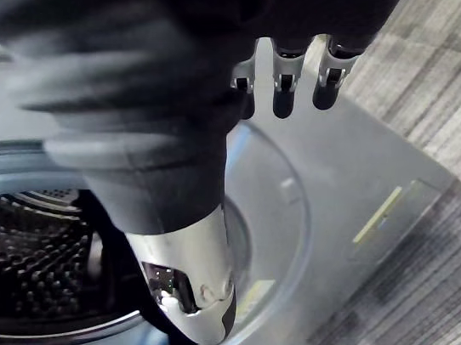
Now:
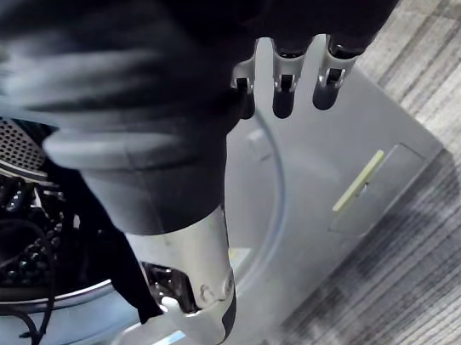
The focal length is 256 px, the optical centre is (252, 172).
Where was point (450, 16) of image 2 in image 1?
[458, 49]
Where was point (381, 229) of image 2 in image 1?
[396, 254]
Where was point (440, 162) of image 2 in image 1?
[453, 192]
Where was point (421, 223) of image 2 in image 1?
[436, 249]
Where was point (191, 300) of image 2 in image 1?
on the gripper
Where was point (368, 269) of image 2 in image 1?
[385, 294]
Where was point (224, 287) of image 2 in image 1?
on the gripper
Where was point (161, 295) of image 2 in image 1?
on the gripper
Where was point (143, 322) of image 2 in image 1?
out of view
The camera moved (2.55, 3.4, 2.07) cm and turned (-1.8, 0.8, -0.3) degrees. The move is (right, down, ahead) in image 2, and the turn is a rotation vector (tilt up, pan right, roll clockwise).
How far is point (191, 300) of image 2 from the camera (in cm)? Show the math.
Same point in image 1: it moves with the camera, so can't triangulate
Depth ~ 8.2 cm
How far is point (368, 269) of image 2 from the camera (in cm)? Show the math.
Same point in image 1: (385, 294)
Lens distortion: small
Without the rotation = (385, 294) rotated by (1.8, -0.8, 0.3) degrees = (378, 284)
Disparity in y = 284 - 269 = 15 px
Pixels from centre = 284 - 172 = 112 px
Depth = (focal length * move down - pixels from centre * move ahead) / disparity = (256 * 3.4 - 112 * 2.07) / 15 = (870.4 - 231.84) / 15 = 638.56 / 15 = 42.6 cm
